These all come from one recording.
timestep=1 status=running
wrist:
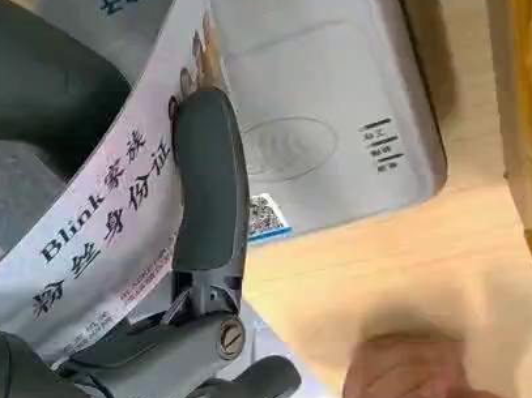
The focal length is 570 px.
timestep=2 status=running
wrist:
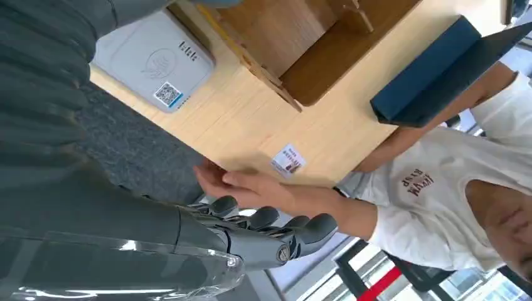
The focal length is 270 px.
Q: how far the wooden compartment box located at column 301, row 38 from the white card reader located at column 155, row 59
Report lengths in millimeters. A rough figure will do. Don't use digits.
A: One hundred fifty-three millimetres.
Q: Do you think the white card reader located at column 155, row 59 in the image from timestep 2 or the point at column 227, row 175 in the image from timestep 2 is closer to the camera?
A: The white card reader located at column 155, row 59 in the image from timestep 2.
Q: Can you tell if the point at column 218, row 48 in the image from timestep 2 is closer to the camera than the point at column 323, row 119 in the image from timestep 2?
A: Yep.
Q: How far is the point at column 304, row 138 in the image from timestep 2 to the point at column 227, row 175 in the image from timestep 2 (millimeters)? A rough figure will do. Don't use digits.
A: One hundred fifty-seven millimetres.
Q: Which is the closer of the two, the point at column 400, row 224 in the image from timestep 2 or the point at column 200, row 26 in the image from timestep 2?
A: The point at column 200, row 26 in the image from timestep 2.
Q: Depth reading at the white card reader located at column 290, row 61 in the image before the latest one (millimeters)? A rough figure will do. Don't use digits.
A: One hundred forty-seven millimetres.
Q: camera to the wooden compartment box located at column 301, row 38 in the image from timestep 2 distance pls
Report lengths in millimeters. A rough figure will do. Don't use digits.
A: Two hundred eighty-nine millimetres.
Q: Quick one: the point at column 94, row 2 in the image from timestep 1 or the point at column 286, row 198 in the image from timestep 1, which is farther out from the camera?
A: The point at column 286, row 198 in the image from timestep 1.
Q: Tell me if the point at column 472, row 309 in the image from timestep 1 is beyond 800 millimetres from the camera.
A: Nope.
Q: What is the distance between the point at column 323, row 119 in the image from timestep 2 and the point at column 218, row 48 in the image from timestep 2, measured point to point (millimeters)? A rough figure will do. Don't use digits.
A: Two hundred forty-five millimetres.
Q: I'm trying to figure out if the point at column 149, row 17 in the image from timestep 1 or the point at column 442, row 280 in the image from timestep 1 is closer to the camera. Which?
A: The point at column 149, row 17 in the image from timestep 1.
